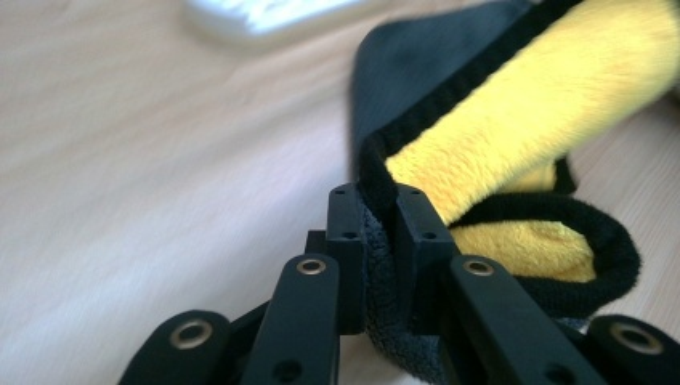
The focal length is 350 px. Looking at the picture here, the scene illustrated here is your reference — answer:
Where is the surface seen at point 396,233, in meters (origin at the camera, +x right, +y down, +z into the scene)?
(0.015, 0.011, 0.094)

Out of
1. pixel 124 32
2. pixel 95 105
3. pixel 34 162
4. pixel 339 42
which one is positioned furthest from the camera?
pixel 339 42

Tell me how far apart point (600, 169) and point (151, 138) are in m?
0.264

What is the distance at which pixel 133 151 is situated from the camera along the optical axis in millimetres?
160

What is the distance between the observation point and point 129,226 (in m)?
0.143

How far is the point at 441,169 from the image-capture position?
5.57 inches

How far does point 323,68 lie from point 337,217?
5.98 inches

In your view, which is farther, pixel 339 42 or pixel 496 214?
pixel 339 42

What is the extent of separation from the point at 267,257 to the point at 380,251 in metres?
0.067

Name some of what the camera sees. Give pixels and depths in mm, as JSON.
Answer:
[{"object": "black hem", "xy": [377, 172], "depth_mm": 114}]

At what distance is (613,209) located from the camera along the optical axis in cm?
20.6

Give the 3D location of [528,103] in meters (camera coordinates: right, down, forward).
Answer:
(0.089, -0.042, 0.164)

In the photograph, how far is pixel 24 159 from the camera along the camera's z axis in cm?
14.8

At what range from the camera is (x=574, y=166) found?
218mm

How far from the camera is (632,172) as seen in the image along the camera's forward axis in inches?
8.98

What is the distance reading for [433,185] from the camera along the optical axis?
0.448ft

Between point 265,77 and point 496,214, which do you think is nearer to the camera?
point 496,214

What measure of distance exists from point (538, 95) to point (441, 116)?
4.9 centimetres
